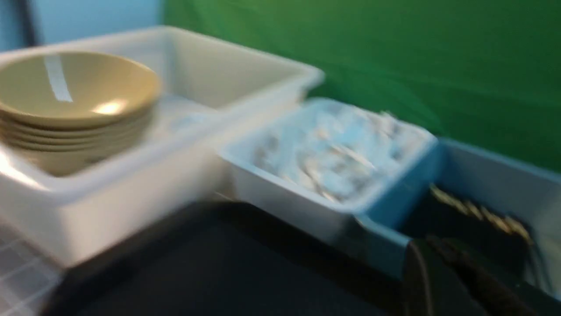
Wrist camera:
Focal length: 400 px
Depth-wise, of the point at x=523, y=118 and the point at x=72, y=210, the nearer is the point at x=72, y=210.
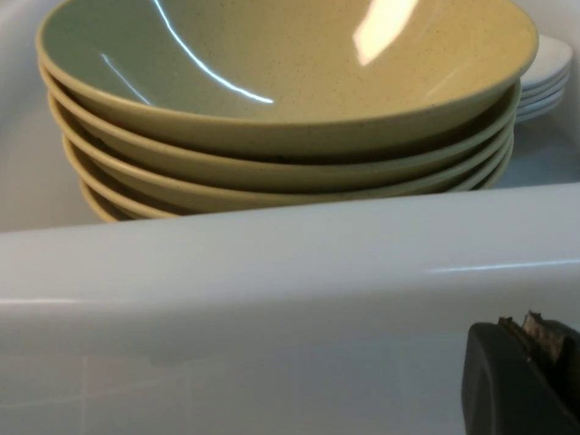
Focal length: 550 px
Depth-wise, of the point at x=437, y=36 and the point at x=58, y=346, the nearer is the point at x=58, y=346.
